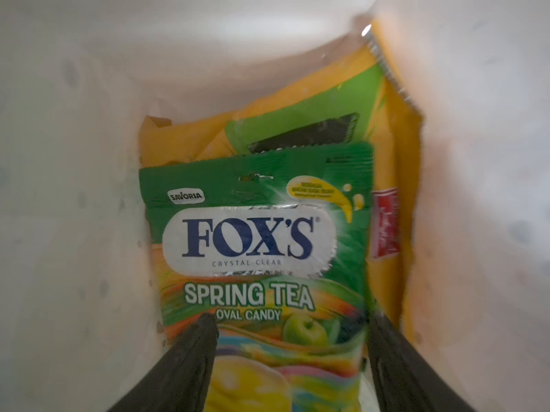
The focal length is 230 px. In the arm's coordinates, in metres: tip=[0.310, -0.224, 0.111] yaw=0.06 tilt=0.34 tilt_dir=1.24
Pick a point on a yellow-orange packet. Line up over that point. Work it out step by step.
Yellow-orange packet: at (391, 142)
Going straight down, the gripper lands at: (281, 294)
Error right in the picture ≈ 0.048 m
Error up in the picture ≈ 0.071 m
Picture right, in the arm's axes = (cos(yaw), sin(yaw)) = (cos(0.06), sin(0.06)) = (0.998, 0.060)
Picture up, in the arm's axes = (-sin(yaw), cos(yaw)) = (-0.060, 0.998)
Move = error right × picture right + error up × picture up = 0.048 × (0.998, 0.060) + 0.071 × (-0.060, 0.998) = (0.044, 0.074) m
Target = tip + move = (0.310, -0.224) + (0.044, 0.074) = (0.354, -0.150) m
Distance to move = √(0.044² + 0.074²) = 0.086 m
Lined up to begin with (within 0.02 m)? 0.086 ≥ 0.02, so no
